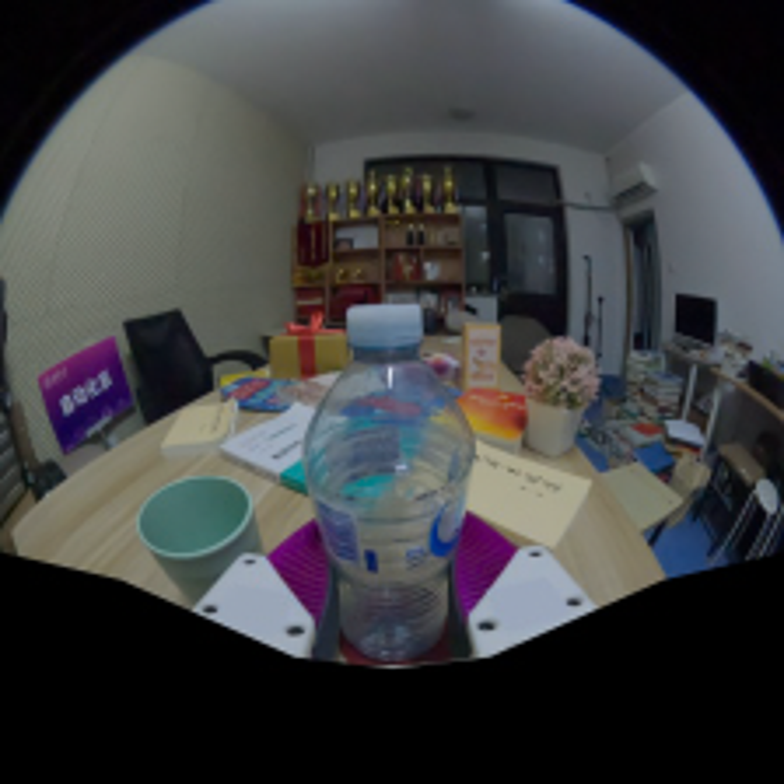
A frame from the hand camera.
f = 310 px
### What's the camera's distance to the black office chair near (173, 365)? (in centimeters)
132.7 cm

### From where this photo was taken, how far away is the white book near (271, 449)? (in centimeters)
41.5 cm

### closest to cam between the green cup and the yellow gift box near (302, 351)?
the green cup

